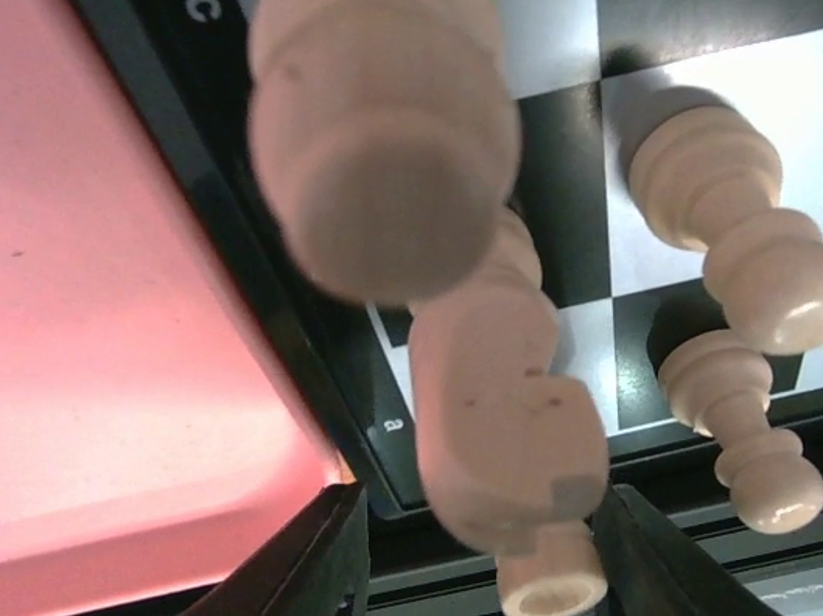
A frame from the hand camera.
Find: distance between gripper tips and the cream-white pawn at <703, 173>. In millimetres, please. about 62 mm
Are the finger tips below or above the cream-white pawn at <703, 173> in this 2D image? below
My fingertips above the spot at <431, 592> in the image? yes
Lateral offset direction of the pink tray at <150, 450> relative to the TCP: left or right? left
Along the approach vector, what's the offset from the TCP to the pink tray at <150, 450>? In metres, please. about 0.018 m
